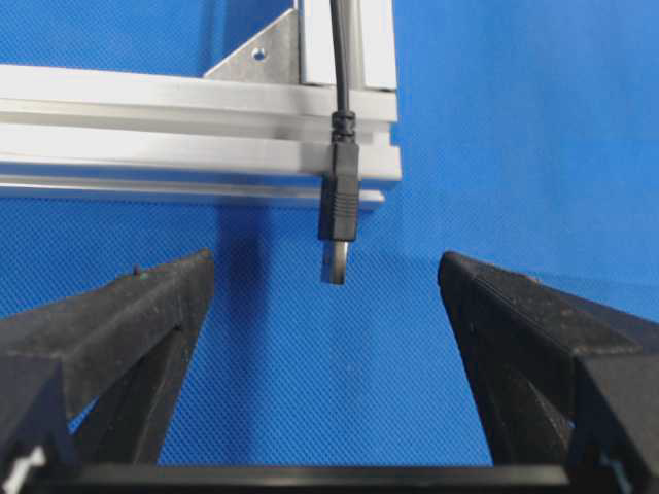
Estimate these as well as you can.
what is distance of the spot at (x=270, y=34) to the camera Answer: approximately 189mm
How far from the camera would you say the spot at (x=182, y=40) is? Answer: approximately 215mm
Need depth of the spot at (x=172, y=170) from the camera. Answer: approximately 172mm
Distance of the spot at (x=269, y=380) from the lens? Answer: approximately 188mm
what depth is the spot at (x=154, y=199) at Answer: approximately 192mm
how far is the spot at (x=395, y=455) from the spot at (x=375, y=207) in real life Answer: approximately 73mm
